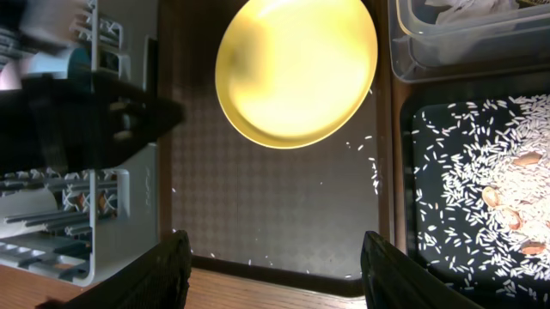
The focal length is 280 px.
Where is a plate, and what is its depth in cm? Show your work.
Position in the image: (298, 51)
Endpoints: (216, 74), (374, 74)
Span in the image = 374 - 216 = 158 px
Physical span ≈ 18.3 cm
Distance = focal length · physical span / span in the image = 280 · 18.3 / 158 = 32.4 cm
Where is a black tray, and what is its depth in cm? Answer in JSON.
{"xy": [432, 99], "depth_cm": 25.7}
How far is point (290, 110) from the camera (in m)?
0.318
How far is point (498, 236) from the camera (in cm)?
23.4
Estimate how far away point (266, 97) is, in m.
0.331
